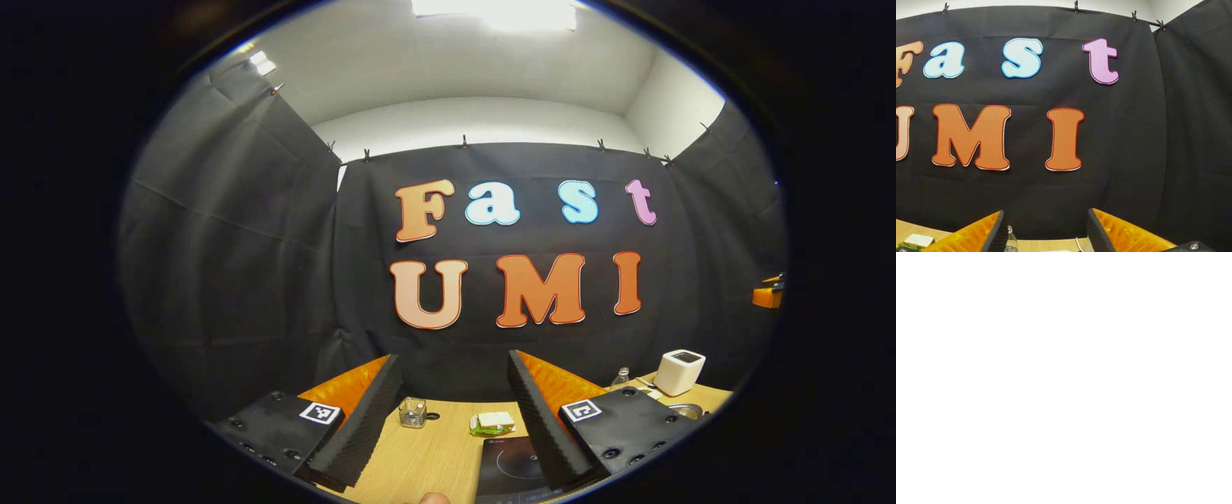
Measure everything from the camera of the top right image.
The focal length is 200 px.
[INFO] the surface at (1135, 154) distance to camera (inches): 37.1
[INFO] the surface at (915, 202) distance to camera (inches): 28.4
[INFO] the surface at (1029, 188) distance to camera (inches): 33.5
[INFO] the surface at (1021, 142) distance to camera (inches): 34.2
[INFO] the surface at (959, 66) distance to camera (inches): 34.5
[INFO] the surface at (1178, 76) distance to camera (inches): 36.7
